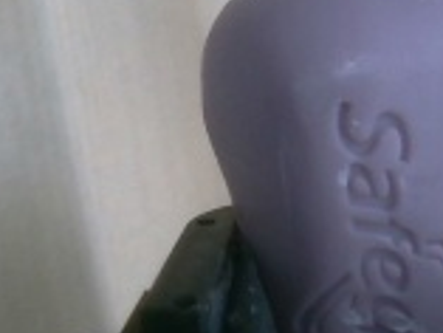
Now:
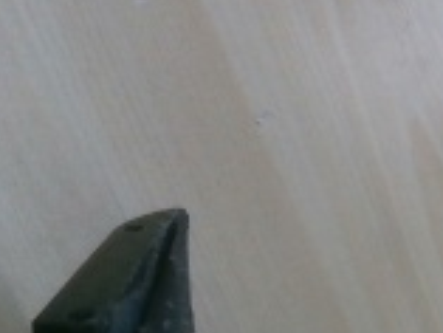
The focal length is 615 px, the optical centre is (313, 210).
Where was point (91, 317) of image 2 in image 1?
on the gripper
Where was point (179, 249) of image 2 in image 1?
on the gripper
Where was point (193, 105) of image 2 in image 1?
out of view
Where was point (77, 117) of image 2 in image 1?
out of view
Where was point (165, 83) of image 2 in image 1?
out of view
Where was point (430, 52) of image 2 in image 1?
out of view
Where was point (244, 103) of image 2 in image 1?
out of view
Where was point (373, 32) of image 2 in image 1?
out of view
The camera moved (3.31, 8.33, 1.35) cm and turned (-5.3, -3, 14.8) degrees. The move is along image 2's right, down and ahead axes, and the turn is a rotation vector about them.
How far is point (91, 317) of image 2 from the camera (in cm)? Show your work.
Same point in image 1: it moves with the camera, so can't triangulate
Depth ≈ 6.9 cm
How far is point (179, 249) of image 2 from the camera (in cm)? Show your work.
Same point in image 1: it moves with the camera, so can't triangulate
Depth ≈ 9.9 cm
